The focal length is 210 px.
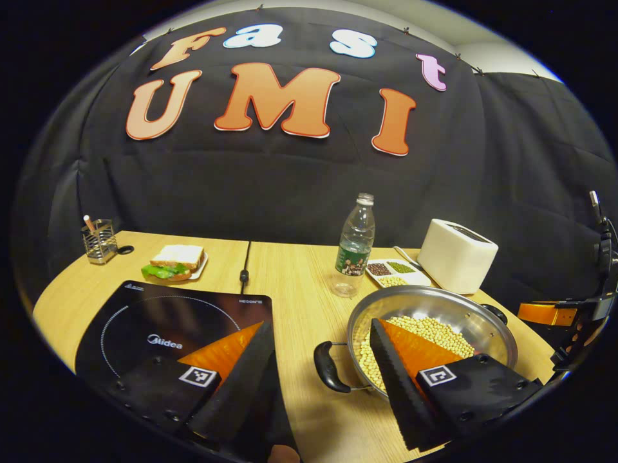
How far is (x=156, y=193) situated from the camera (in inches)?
23.64

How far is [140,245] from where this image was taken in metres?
0.472

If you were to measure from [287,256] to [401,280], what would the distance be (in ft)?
0.964

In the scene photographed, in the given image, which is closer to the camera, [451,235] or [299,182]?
[451,235]

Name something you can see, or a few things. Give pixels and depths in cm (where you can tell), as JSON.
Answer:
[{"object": "wire holder", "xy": [99, 241]}, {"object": "black induction cooktop", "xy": [162, 321], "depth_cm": 19.4}, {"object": "white toaster", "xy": [457, 253], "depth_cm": 36.8}, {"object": "sandwich plate", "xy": [176, 262], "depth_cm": 36.5}, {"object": "steel pot", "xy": [420, 299], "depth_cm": 30.3}, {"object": "water bottle", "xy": [355, 245]}]

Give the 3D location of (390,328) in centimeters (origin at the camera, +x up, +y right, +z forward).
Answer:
(-7.9, 5.8, 12.5)

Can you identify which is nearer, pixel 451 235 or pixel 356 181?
pixel 451 235

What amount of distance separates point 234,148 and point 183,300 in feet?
1.776

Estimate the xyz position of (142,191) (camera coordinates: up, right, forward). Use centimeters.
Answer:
(17.4, -64.4, 58.8)

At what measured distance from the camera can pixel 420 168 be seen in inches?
27.29

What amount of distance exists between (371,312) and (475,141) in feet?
3.369

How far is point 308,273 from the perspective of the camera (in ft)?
1.510

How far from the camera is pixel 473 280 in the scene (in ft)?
1.171

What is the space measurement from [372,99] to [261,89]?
38.8cm

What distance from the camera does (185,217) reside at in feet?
2.127

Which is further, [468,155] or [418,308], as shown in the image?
[468,155]

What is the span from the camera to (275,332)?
0.275 meters

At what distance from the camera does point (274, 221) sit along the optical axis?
705mm
